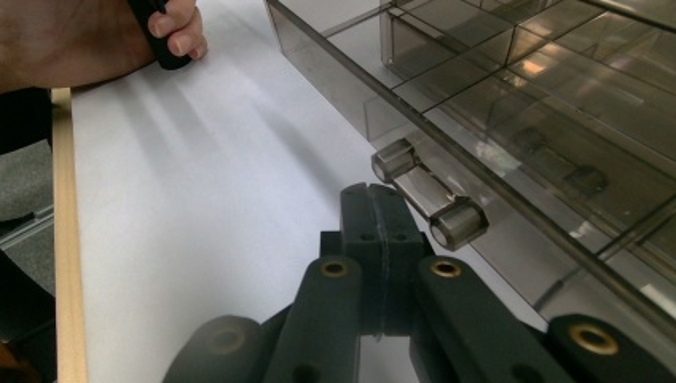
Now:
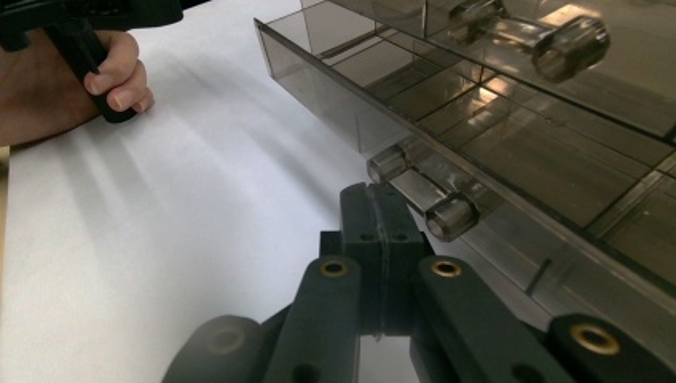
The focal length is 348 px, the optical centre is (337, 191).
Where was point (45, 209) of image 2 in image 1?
[110, 148]
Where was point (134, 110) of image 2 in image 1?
[190, 57]
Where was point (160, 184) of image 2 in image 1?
[219, 129]
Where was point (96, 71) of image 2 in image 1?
[163, 10]
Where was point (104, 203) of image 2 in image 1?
[166, 145]
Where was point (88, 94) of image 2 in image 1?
[148, 38]
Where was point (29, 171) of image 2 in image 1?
[91, 112]
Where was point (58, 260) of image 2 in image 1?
[126, 195]
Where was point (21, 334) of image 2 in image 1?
[100, 257]
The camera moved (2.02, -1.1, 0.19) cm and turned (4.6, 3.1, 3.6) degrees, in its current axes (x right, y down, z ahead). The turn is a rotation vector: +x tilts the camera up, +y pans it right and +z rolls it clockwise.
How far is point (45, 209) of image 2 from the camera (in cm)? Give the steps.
In image 1: (110, 148)
Lens distortion: small
Corrected for the turn = (110, 148) rotated by (-4.6, -3.1, -3.6) degrees = (82, 190)
Disparity in x = 82 − 45 = 37 px
Pixels from centre = 82 − 337 = -255 px
Depth = (focal length × move right − pixels from centre × move ahead) ÷ disparity = (348 × 2.02 − (-255) × 0.19) ÷ 37 = (702.96 − (-48.45)) ÷ 37 = 751.41 ÷ 37 = 20.3 cm
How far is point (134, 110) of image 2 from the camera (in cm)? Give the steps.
In image 1: (190, 57)
Lens distortion: small
Corrected for the turn = (190, 57) rotated by (-4.6, -3.1, -3.6) degrees = (164, 95)
Disparity in x = 164 − 134 = 30 px
Pixels from centre = 164 − 337 = -173 px
Depth = (focal length × move right − pixels from centre × move ahead) ÷ disparity = (348 × 2.02 − (-173) × 0.19) ÷ 30 = (702.96 − (-32.87)) ÷ 30 = 735.83 ÷ 30 = 24.5 cm
